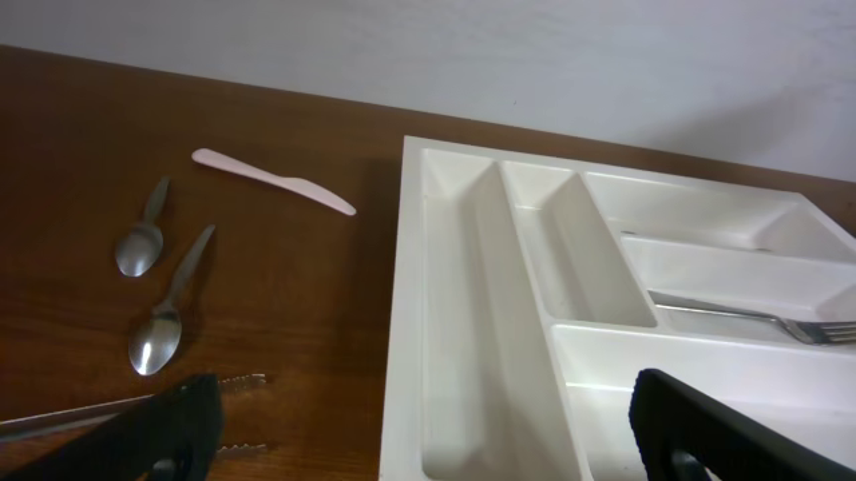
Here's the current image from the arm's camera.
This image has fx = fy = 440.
> Taking the gripper as zero, is the spoon @ (153, 345)'s sideways error toward the camera's right or left?
left
> Which side edge, right or left, would the fork @ (812, 333) leave the frame through if it took the shortest horizontal path out?
right
> Suppose the fork @ (812, 333) is pushed on its left side, camera view. Does it slide toward the spoon @ (153, 345)?
no
